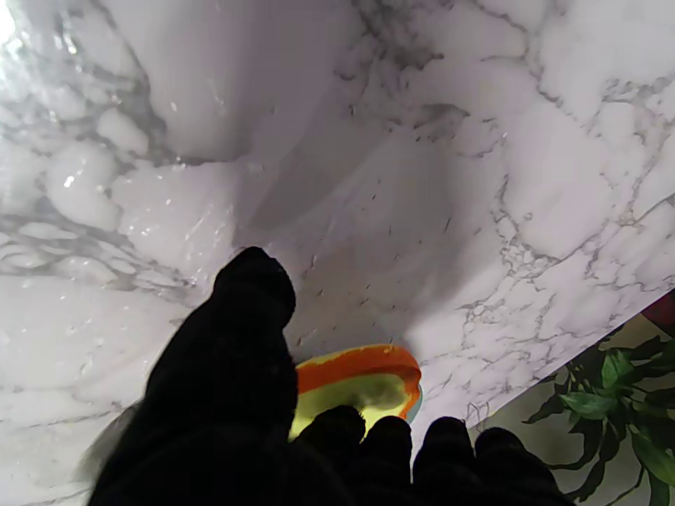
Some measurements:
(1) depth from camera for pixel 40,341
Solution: 120 millimeters
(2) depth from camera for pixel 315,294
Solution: 157 millimeters
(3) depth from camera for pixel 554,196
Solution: 181 millimeters
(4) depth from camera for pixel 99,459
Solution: 172 millimeters
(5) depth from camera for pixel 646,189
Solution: 217 millimeters
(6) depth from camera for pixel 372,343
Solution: 204 millimeters
